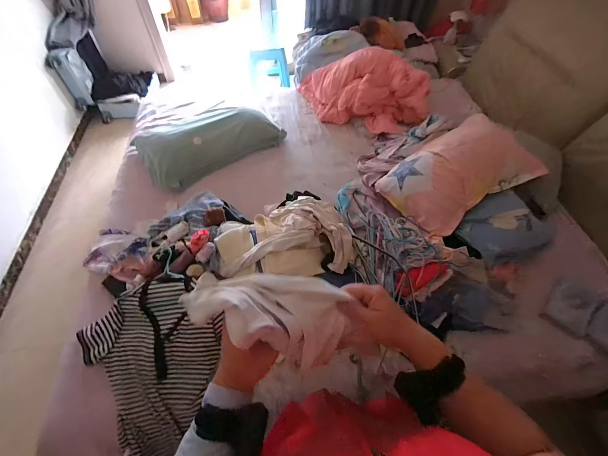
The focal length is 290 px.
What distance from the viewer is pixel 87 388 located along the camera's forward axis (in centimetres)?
112.5

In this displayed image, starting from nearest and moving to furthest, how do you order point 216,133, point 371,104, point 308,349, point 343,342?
point 308,349
point 343,342
point 216,133
point 371,104

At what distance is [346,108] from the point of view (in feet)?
5.598

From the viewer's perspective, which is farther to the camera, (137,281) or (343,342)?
(137,281)

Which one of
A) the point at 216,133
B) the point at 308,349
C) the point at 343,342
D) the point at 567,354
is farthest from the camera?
the point at 216,133

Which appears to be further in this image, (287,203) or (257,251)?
(287,203)

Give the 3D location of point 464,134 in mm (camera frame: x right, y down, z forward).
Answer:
(746, -433, 1358)

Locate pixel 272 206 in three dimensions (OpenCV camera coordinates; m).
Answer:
(-0.142, -0.096, 1.315)

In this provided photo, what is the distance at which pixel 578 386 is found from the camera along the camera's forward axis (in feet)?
3.716

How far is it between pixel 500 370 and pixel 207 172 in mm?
1558

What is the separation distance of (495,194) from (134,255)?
1515mm

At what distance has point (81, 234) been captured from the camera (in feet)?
6.785

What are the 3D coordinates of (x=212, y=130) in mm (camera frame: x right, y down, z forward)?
(-465, -492, 1478)

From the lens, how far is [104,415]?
1170mm

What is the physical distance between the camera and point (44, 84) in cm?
203.9

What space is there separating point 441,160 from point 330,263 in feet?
1.937

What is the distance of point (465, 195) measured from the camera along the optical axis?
3.921ft

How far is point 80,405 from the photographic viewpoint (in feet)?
3.621

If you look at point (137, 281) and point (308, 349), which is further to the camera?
point (137, 281)

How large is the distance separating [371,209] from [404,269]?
38.9 cm

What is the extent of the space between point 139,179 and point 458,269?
4.880ft

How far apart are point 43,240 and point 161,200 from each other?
1077mm

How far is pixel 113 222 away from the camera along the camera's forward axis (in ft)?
4.315
